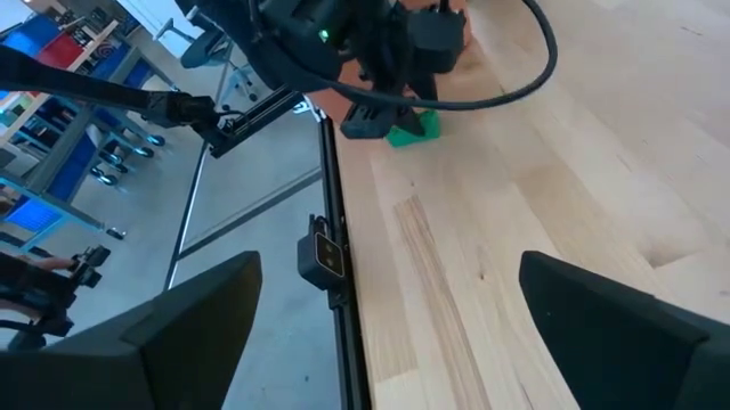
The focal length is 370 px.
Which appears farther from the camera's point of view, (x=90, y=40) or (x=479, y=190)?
(x=90, y=40)

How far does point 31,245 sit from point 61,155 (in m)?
0.732

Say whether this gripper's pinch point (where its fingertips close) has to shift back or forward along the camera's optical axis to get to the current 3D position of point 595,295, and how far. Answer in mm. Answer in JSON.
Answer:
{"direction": "back", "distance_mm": 32}

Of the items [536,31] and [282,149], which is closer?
[536,31]

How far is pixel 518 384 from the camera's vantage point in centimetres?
25.6

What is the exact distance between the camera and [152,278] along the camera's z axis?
233.4 centimetres

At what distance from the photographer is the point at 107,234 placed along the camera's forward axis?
2.911 m

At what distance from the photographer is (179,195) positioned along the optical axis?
2860 mm

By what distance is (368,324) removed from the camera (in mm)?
354

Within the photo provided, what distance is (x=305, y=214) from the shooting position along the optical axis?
76.32 inches

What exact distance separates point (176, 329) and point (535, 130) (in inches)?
15.23

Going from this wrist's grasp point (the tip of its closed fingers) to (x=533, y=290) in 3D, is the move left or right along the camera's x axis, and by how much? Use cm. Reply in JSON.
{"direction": "right", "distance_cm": 3.6}

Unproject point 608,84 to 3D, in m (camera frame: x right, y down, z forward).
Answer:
(0.241, -0.117, 0.360)

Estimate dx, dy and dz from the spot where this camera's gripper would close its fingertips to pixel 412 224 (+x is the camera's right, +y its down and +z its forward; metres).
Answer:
(0.042, 0.004, 0.284)

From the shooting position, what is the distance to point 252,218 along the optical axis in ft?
7.142

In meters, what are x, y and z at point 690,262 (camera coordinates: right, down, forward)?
(0.218, 0.039, 0.243)

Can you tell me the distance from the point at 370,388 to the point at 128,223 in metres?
3.371

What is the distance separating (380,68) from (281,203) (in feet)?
6.068

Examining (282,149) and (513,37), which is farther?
(282,149)

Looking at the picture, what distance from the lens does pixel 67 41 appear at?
3.182 meters

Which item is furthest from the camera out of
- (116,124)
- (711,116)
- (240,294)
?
(116,124)

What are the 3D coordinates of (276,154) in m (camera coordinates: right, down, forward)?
(-0.575, -0.328, 2.460)

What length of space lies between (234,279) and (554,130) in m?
0.365

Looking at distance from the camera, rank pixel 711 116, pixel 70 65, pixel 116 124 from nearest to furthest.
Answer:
pixel 711 116 → pixel 70 65 → pixel 116 124

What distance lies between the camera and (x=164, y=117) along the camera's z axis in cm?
68.4

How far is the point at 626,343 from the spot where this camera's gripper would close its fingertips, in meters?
0.057

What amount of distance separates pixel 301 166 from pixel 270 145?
1.668 ft
